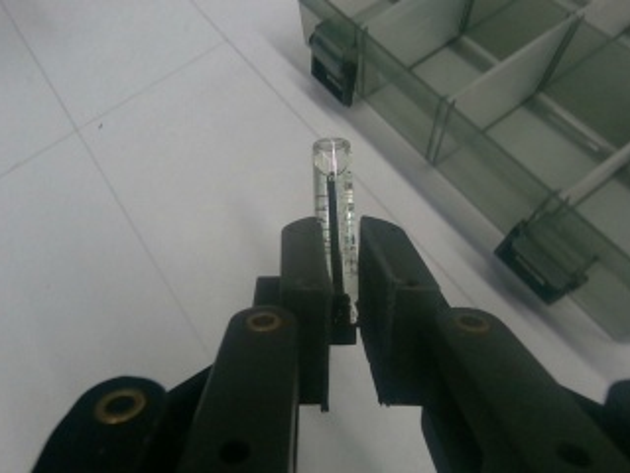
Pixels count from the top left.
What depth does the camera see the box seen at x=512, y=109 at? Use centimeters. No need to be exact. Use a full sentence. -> The camera is separated from the box seen at x=512, y=109 by 19 cm.
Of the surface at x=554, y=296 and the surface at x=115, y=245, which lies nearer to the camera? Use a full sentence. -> Of the surface at x=554, y=296 and the surface at x=115, y=245, the shallower in depth is the surface at x=554, y=296.
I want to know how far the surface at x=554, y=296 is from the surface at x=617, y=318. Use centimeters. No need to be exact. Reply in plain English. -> Straight-line distance, the surface at x=554, y=296 to the surface at x=617, y=318: 2 cm.
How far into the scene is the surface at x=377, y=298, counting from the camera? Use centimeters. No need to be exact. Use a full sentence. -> The camera sees the surface at x=377, y=298 at a depth of 8 cm.
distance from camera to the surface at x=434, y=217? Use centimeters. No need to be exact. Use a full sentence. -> The distance from the camera to the surface at x=434, y=217 comes out to 18 cm.
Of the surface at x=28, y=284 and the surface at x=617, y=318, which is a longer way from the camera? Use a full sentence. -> Out of the surface at x=28, y=284 and the surface at x=617, y=318, the one further from the camera is the surface at x=28, y=284.
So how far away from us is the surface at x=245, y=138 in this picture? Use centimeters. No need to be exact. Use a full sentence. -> Along the camera's viewing axis, the surface at x=245, y=138 is 20 cm out.
